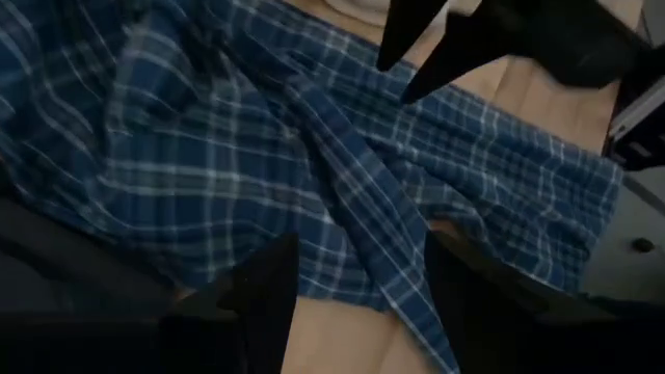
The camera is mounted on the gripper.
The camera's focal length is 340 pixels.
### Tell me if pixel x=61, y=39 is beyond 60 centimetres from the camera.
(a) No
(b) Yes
a

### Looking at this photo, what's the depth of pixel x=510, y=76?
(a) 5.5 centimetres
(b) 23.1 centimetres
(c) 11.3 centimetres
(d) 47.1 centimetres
d

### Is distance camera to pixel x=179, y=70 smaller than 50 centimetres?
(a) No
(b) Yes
b

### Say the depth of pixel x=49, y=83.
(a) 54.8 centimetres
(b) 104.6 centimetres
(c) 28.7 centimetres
c

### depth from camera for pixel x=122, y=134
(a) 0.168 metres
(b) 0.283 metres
b

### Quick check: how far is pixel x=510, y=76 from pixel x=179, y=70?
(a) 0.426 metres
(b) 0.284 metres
a

